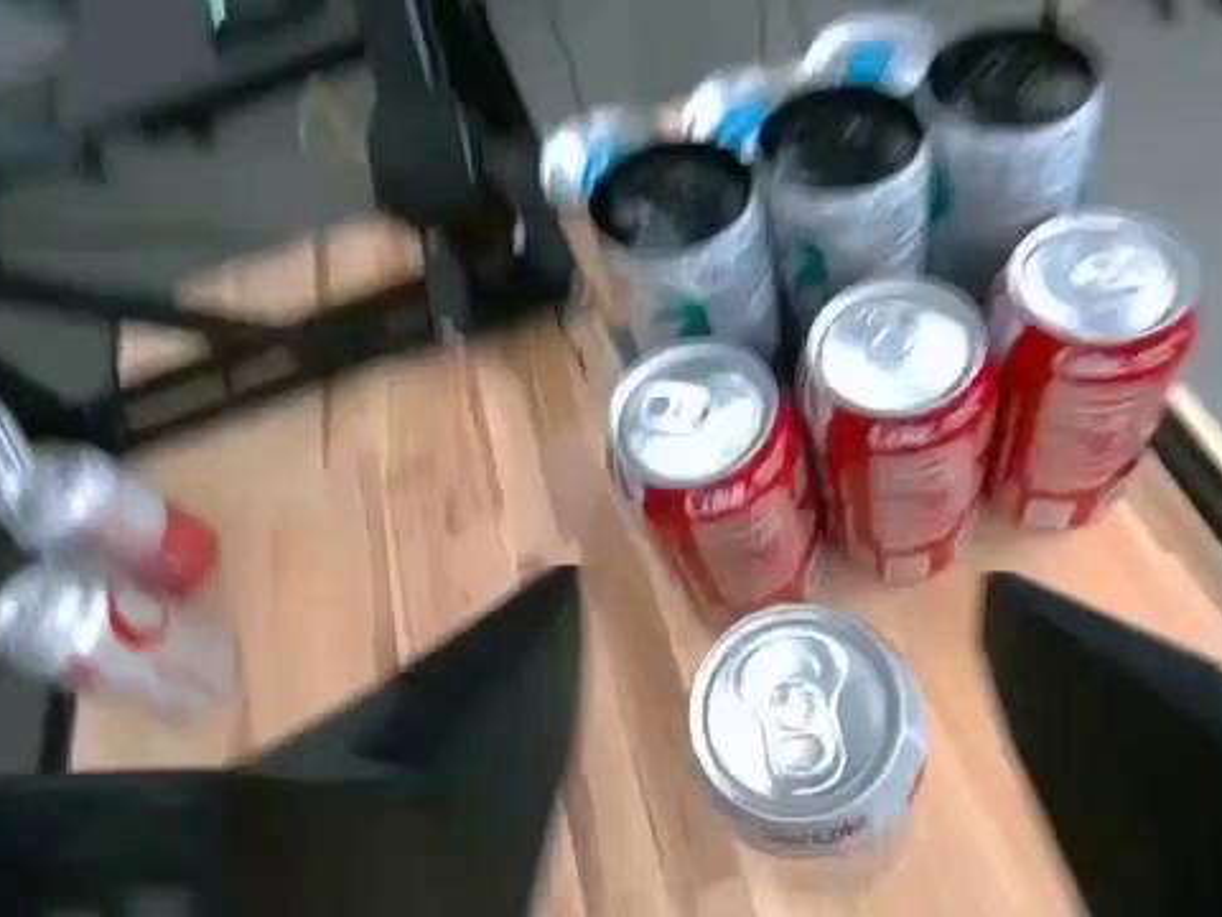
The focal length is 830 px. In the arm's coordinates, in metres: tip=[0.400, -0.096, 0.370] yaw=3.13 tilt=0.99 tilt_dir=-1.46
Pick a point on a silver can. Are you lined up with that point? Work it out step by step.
Silver can: pixel (805, 722)
Going straight down, the gripper lands at: (858, 800)
Error right in the picture ≈ -0.011 m
Error up in the picture ≈ 0.020 m
Picture right, in the arm's axes = (cos(yaw), sin(yaw)) = (cos(3.13), sin(3.13)) = (-1.000, 0.012)
Picture up, in the arm's axes = (-sin(yaw), cos(yaw)) = (-0.012, -1.000)
Move = error right × picture right + error up × picture up = -0.011 × (-1.000, 0.012) + 0.020 × (-0.012, -1.000) = (0.011, -0.020) m
Goal = tip + move = (0.400, -0.096) + (0.011, -0.020) = (0.411, -0.116) m
Length of the move = √(0.011² + (-0.020)²) = 0.023 m
Lined up (within 0.02 m)? 0.023 ≥ 0.02, so no
